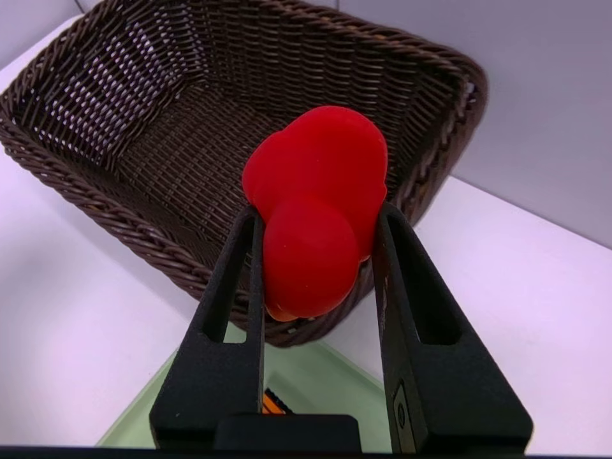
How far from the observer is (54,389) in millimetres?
276

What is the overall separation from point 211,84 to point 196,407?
0.370 m

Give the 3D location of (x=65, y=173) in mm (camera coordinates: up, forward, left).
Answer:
(33, 237, 143)

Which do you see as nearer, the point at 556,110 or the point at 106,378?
the point at 556,110

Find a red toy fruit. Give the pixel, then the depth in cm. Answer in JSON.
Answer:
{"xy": [317, 203], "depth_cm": 10.4}

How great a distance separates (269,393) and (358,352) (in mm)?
62

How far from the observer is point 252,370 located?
0.071 metres

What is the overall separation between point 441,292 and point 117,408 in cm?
25.9

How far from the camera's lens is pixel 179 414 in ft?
0.209

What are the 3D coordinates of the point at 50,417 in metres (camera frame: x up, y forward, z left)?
(-0.128, 0.266, 0.173)

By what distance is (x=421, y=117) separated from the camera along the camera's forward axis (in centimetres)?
27.2

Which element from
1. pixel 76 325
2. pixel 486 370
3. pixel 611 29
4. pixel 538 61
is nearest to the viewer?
pixel 486 370

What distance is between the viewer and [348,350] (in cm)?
26.8

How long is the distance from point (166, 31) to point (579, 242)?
0.361m

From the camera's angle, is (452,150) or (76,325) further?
(76,325)

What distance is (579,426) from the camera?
241 mm

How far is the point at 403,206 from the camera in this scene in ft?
0.656

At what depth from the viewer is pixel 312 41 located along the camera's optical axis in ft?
0.943
